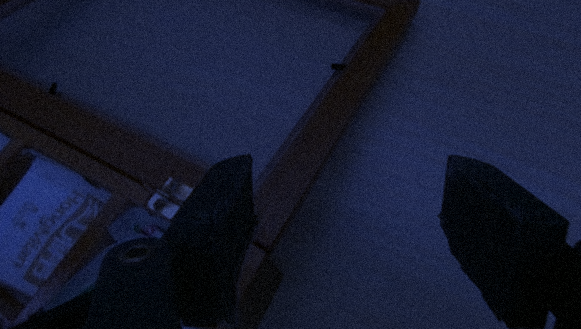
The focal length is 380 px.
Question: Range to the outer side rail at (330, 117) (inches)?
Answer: 7.2 in

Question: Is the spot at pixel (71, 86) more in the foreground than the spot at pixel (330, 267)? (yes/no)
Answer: No

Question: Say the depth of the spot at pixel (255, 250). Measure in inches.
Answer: 5.6 in

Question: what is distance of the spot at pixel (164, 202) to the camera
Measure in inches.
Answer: 6.2 in

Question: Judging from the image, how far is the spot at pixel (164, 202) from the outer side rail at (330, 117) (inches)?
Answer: 3.3 in

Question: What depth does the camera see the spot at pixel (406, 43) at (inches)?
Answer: 9.6 in

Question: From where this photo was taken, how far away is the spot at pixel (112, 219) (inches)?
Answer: 6.1 in

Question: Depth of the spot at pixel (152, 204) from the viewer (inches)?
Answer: 6.2 in

